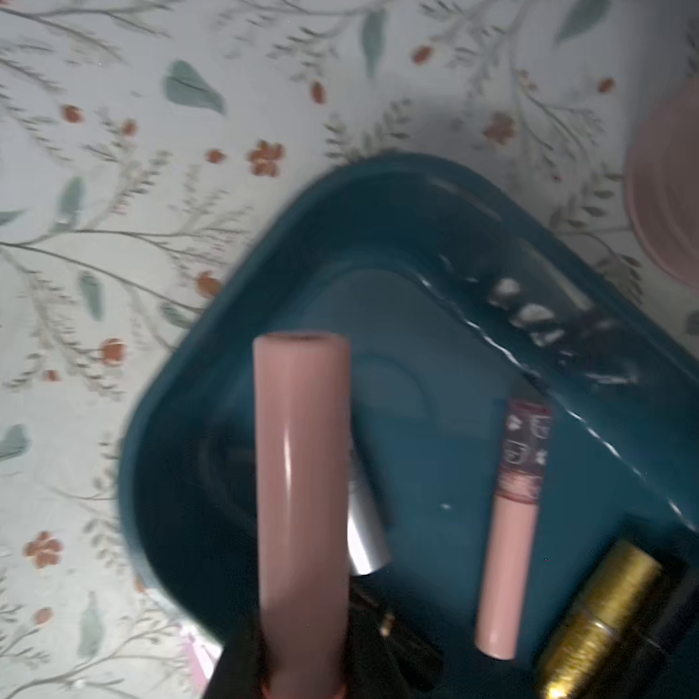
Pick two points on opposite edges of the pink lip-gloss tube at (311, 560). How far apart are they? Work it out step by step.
Actual span ≈ 1.6 cm
Opposite edges: (258, 561), (348, 560)
Apparent span = √((348 − 258)² + (561 − 560)²) = 90 px
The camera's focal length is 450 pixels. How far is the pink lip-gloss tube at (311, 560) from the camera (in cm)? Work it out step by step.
Distance from the camera = focal length × actual span / apparent span = 450 × 1.6 / 90 = 8.0 cm
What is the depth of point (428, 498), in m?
0.204
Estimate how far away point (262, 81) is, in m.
0.205
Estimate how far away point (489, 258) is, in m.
0.158
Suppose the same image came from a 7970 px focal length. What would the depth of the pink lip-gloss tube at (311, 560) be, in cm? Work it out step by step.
Distance from the camera = focal length × actual span / apparent span = 7970 × 1.6 / 90 = 141.7 cm
